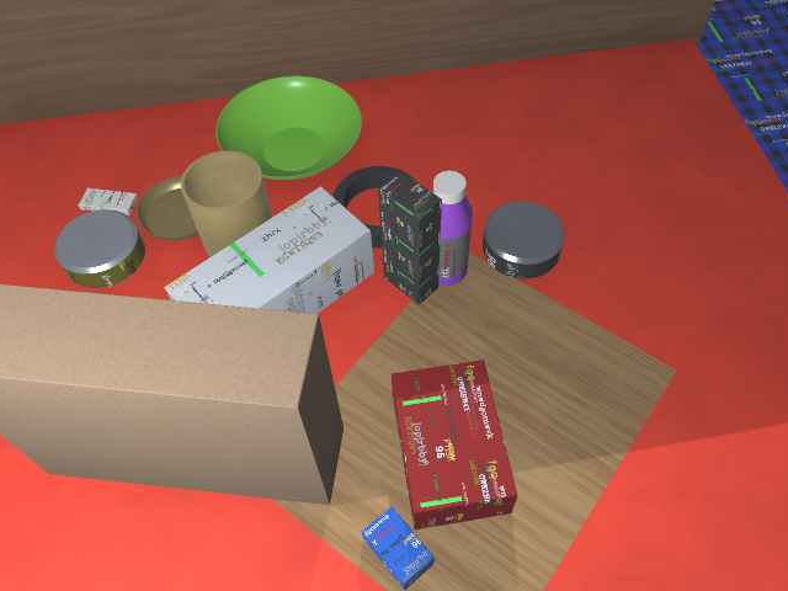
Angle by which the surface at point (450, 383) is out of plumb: 90 degrees
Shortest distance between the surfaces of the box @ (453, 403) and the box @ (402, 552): 0.6 centimeters
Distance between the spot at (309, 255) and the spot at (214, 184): 14.7 centimeters
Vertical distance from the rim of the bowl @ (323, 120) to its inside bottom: 4.0 centimeters
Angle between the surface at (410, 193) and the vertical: 90 degrees
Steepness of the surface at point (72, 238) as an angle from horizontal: 0 degrees
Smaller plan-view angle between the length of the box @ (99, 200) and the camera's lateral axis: 10 degrees
